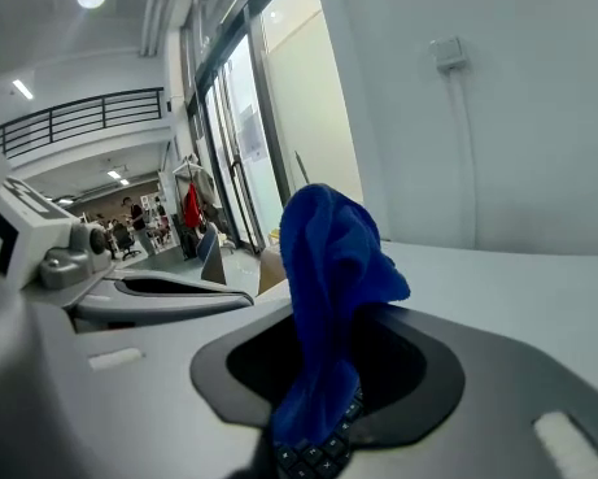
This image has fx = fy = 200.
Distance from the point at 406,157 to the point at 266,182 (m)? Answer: 1.404
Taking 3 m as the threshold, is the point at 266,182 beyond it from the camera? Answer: No.
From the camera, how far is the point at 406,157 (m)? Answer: 0.496
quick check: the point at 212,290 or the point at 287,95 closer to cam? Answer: point at 212,290
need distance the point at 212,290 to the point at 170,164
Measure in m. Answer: 5.080
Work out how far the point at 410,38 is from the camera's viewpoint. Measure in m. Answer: 0.309
